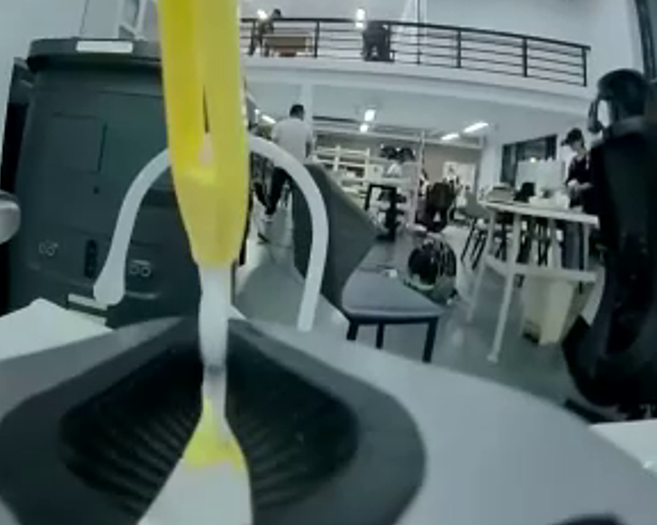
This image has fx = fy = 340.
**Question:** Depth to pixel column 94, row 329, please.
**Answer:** Maybe 48.1 centimeters.

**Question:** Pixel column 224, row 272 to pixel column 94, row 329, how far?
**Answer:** ~51.4 centimeters

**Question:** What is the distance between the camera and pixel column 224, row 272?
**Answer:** It's roughly 10.4 centimeters from the lens.

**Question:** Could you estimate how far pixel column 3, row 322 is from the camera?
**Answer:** Depth: 40.2 centimeters.

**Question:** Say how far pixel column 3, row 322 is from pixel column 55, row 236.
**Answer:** Somewhere around 27.3 centimeters.

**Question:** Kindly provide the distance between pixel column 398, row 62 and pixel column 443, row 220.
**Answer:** Approximately 262.6 centimeters.

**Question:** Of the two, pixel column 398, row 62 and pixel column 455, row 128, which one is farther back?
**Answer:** Pixel column 455, row 128 is deeper.

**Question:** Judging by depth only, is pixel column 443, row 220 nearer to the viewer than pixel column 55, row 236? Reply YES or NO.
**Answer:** NO

